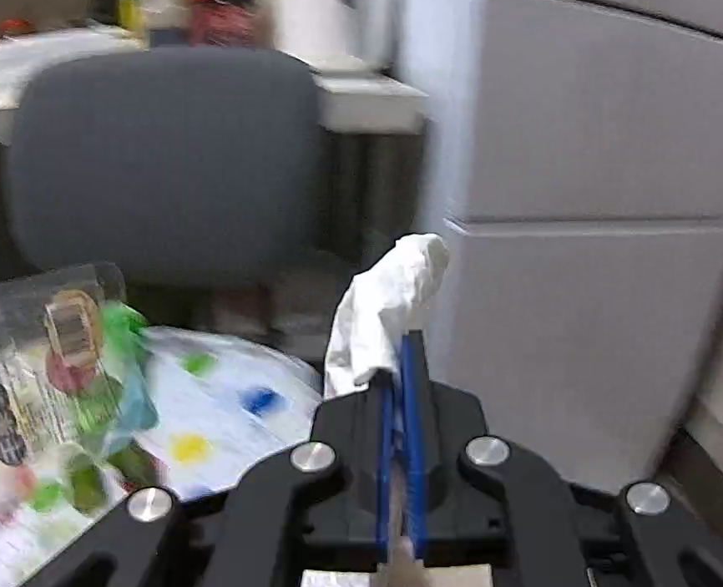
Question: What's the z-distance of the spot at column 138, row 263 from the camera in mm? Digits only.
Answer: 573

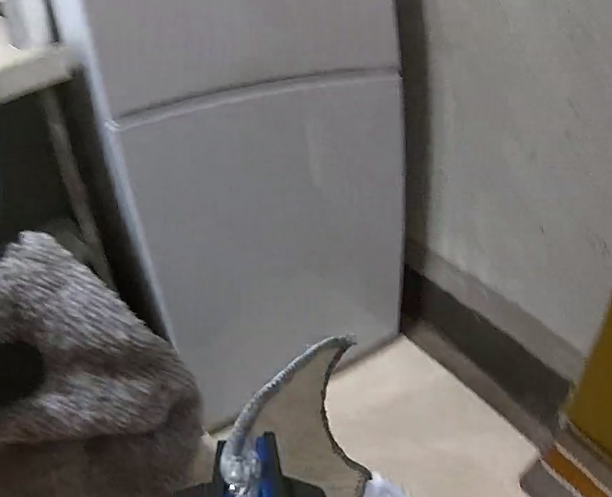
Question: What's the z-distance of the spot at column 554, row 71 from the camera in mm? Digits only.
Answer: 570

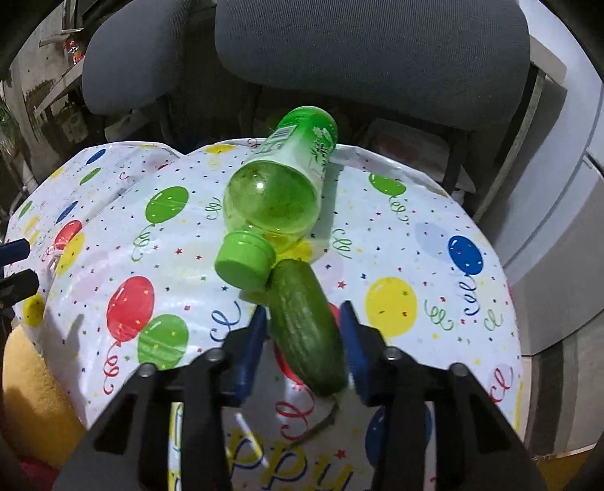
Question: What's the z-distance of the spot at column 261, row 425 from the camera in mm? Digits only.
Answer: 92

